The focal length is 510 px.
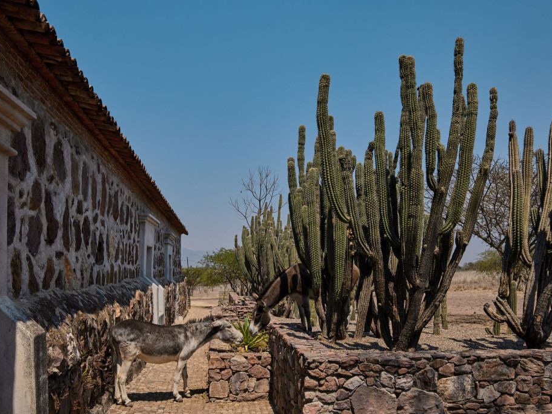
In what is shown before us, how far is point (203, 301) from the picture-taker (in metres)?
31.0

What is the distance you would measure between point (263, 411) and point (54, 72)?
4982mm

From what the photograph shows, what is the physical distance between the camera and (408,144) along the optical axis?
6.04m

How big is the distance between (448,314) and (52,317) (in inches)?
556

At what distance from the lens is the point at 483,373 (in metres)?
5.47

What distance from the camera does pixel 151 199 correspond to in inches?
502

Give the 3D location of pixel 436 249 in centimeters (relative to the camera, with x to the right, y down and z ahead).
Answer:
(193, 51, 610)

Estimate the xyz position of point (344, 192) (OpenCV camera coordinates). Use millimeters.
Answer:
(888, -181, 6572)

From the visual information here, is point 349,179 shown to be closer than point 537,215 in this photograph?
Yes

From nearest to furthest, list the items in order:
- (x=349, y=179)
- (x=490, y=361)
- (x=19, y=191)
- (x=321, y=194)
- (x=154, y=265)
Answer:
(x=19, y=191) < (x=490, y=361) < (x=349, y=179) < (x=321, y=194) < (x=154, y=265)

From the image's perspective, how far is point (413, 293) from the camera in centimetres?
604

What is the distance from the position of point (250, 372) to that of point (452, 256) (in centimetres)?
338

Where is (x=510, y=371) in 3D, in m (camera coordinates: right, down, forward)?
(2.59, 1.82, 5.57)

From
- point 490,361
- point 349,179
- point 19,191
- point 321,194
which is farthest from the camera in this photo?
point 321,194

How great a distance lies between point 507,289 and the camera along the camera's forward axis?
7.67 metres

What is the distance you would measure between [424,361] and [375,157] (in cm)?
268

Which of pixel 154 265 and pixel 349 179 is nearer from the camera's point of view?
pixel 349 179

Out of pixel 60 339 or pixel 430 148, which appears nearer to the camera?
pixel 60 339

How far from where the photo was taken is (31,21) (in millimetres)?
3855

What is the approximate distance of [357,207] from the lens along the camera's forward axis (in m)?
6.73

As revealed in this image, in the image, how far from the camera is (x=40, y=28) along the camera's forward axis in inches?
155

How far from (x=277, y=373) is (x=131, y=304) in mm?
3079

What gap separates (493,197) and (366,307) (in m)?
11.3
